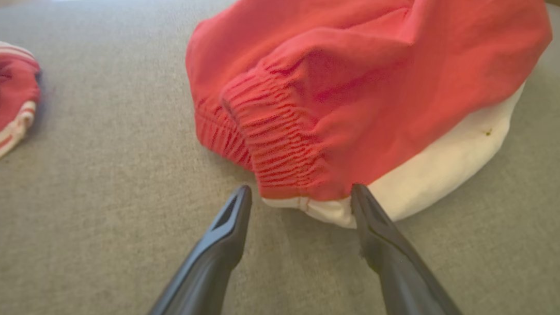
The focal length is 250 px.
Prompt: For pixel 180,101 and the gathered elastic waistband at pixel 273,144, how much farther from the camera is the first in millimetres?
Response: Estimated 63 mm.

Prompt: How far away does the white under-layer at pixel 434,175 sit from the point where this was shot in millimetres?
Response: It's 112 mm away.

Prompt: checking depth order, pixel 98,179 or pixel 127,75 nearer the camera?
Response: Pixel 98,179 is in front.

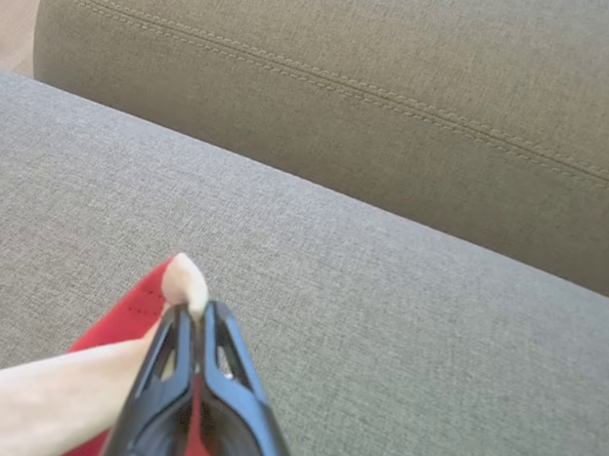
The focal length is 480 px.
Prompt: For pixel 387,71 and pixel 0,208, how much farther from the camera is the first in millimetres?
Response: Estimated 144 mm.

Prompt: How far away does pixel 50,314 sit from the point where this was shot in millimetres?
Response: It's 177 mm away.

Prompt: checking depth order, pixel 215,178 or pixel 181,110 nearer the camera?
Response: Pixel 215,178 is in front.

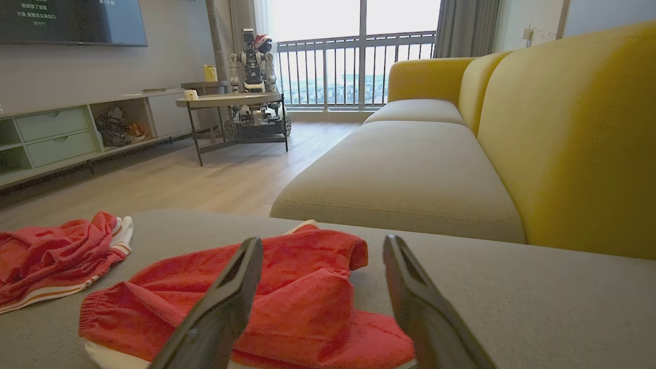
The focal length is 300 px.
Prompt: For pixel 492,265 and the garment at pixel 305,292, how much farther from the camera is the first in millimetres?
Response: Estimated 139 mm.

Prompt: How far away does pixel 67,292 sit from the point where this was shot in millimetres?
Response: It's 328 mm away.

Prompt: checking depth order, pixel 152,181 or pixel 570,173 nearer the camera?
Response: Pixel 570,173 is in front.

